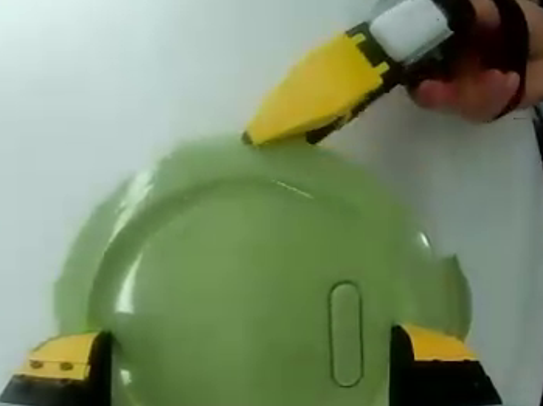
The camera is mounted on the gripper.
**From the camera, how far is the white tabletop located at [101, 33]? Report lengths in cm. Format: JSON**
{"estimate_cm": 22.3}

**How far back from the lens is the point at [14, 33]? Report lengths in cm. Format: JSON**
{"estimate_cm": 22.1}

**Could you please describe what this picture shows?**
A round green plastic object, which looks like a lid, lies on a white surface between two yellow and black gripper fingers, while a hand at the upper right holds a yellow-tipped tool against its edge.

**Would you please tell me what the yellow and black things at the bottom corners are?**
They appear to be the fingers of the gripper that carries the camera.

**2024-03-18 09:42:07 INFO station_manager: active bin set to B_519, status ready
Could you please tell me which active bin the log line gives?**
The active bin is B_519.

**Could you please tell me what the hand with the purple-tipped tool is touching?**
The tool's tip is actually yellow, and it is touching the edge of the round green object.

